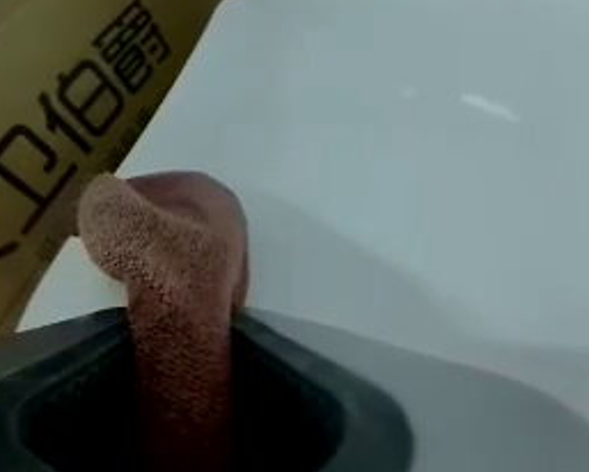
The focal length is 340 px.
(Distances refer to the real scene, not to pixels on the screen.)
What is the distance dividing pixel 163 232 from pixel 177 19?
33.2 centimetres

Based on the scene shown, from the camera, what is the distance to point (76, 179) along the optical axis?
0.276m

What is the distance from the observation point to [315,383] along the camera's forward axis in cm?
8.1

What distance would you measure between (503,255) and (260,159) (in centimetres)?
12.1

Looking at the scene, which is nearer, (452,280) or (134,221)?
(134,221)

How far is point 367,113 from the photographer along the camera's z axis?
0.176 meters

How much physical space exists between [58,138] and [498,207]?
1.025 ft

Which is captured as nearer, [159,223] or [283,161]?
[159,223]

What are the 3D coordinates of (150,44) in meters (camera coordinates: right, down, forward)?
(-0.144, -0.195, 0.297)

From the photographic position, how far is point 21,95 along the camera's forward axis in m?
0.199

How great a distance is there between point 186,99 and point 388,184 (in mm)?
143

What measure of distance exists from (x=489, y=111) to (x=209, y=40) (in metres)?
0.194

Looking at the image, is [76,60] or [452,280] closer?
[452,280]

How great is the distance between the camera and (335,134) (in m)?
0.177

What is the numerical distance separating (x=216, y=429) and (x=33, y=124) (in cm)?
26.4

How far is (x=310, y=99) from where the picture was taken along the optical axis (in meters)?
0.187

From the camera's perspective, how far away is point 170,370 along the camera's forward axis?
9.4cm

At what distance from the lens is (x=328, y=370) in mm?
87

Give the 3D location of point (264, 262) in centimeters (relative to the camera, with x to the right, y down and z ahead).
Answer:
(-1.3, 1.2, 16.6)

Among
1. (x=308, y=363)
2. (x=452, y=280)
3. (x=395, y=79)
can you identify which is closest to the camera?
(x=308, y=363)

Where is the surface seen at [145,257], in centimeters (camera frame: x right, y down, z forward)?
(-4.4, 0.8, 9.9)

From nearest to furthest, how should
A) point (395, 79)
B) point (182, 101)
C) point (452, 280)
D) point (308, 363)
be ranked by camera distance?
point (308, 363) < point (452, 280) < point (395, 79) < point (182, 101)

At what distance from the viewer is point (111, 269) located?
10.0cm
